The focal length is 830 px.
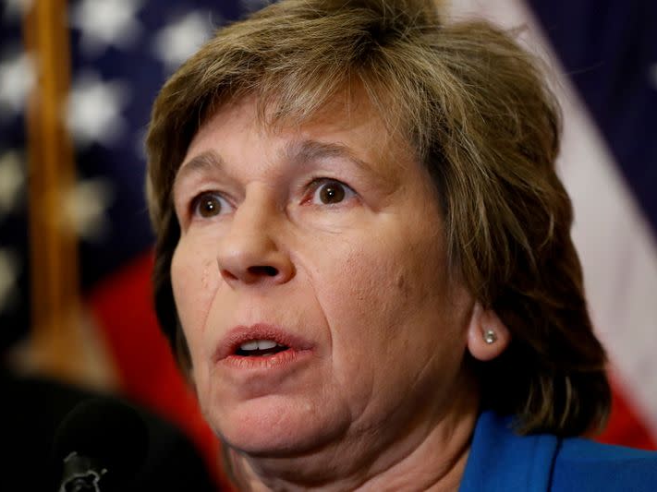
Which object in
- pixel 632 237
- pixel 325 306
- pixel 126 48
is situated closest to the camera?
pixel 325 306

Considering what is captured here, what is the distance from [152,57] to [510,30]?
158 centimetres

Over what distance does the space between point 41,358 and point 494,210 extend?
2141 mm

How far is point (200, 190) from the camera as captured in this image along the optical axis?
138 cm

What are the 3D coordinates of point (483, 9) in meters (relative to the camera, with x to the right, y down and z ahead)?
(0.42, -0.64, 2.24)

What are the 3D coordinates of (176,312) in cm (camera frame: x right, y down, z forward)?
(-30, 13, 163)

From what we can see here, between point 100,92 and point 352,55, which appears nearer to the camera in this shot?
point 352,55

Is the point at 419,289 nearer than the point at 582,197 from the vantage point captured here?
Yes

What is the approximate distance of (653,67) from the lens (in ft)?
7.35

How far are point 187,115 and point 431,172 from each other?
1.40 ft

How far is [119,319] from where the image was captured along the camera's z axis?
9.42 feet

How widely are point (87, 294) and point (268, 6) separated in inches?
69.3

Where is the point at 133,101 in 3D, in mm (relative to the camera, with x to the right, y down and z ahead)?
(-665, -495, 2835)

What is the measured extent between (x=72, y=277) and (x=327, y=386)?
194cm

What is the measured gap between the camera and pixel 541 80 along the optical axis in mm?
1517

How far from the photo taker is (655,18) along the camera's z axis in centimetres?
223

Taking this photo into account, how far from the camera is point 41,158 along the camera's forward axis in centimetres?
290

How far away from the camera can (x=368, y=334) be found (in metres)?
1.22

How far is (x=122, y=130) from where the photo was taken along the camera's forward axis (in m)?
2.83

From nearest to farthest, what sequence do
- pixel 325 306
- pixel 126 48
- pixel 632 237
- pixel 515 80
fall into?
pixel 325 306 → pixel 515 80 → pixel 632 237 → pixel 126 48

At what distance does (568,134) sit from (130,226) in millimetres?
1475

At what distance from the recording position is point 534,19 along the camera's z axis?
2.34m

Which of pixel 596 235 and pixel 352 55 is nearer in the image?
pixel 352 55
